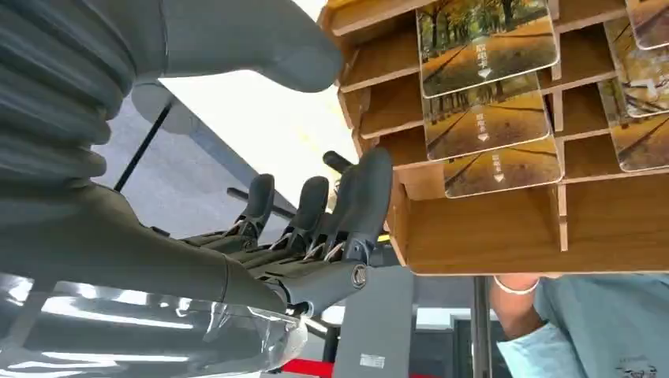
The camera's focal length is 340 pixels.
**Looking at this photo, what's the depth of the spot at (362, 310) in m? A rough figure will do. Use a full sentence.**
In camera coordinates, the spot at (362, 310) has a depth of 1.03 m.

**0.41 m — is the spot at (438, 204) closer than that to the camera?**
yes

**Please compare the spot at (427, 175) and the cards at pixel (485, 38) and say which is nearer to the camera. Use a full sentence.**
From the camera's viewpoint, the closer of the spot at (427, 175) and the cards at pixel (485, 38) is the cards at pixel (485, 38).

